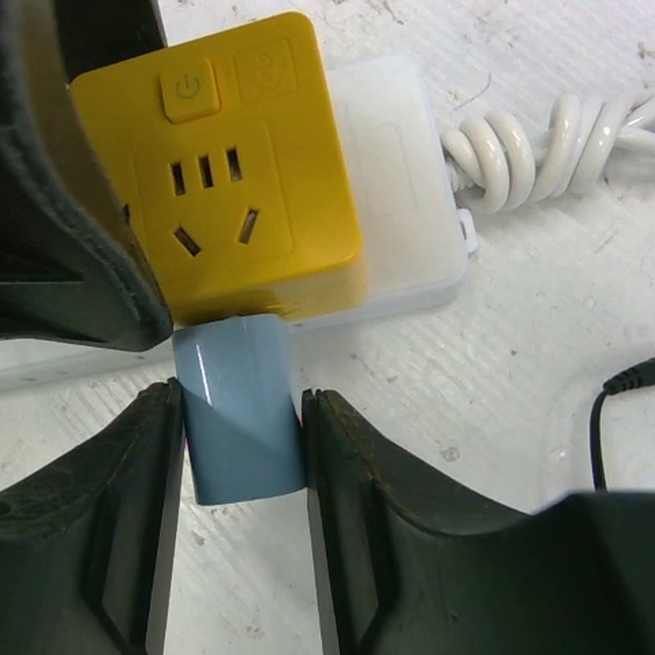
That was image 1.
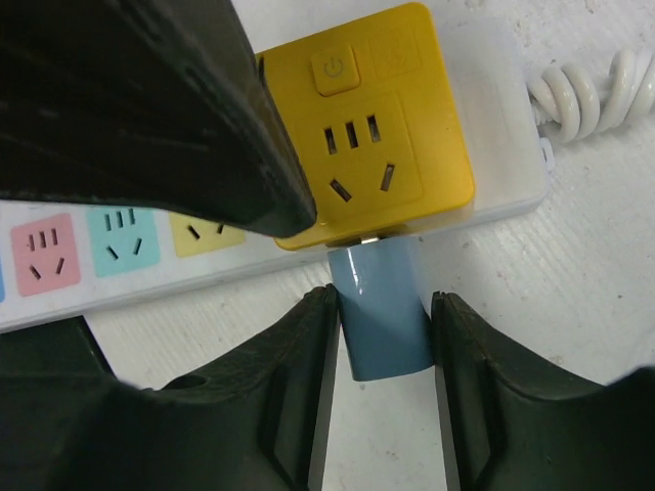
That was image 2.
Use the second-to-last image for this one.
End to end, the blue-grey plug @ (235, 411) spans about 4.1 cm.
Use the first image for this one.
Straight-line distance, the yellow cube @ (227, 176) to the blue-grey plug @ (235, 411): 5.2 cm.
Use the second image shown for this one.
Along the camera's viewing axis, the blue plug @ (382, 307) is 13.2 cm out.
